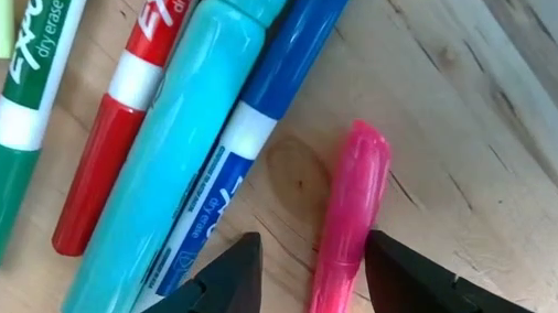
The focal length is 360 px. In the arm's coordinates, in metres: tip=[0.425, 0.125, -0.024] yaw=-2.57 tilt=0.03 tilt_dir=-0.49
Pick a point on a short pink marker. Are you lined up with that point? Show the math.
Short pink marker: pixel (343, 245)
Where the gripper would land: (313, 246)
Gap right in the picture ≈ 0.007 m
Gap up in the picture ≈ 0.006 m
Picture right, in the arm's axes = (cos(yaw), sin(yaw)) = (cos(-2.57), sin(-2.57)) = (-0.841, -0.541)
Picture up, in the arm's axes = (-sin(yaw), cos(yaw)) = (0.541, -0.841)
Move = gap right × picture right + gap up × picture up = 0.007 × (-0.841, -0.541) + 0.006 × (0.541, -0.841) = (-0.003, -0.009) m
Target = tip + move = (0.425, 0.125) + (-0.003, -0.009) = (0.422, 0.116) m
Distance to move = √((-0.003)² + (-0.009)²) = 0.009 m
Lined up (within 0.02 m)? 0.009 < 0.02, so yes
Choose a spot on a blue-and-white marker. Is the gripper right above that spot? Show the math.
Blue-and-white marker: pixel (255, 150)
Where the gripper would land: (313, 246)
Gap right in the picture ≈ -0.016 m
Gap up in the picture ≈ 0.032 m
Picture right, in the arm's axes = (cos(yaw), sin(yaw)) = (cos(-2.57), sin(-2.57)) = (-0.841, -0.541)
Picture up, in the arm's axes = (-sin(yaw), cos(yaw)) = (0.541, -0.841)
Move = gap right × picture right + gap up × picture up = -0.016 × (-0.841, -0.541) + 0.032 × (0.541, -0.841) = (0.031, -0.018) m
Target = tip + move = (0.425, 0.125) + (0.031, -0.018) = (0.456, 0.107) m
Distance to move = √(0.031² + (-0.018)²) = 0.036 m
Lined up (within 0.02 m)? 0.036 ≥ 0.02, so no
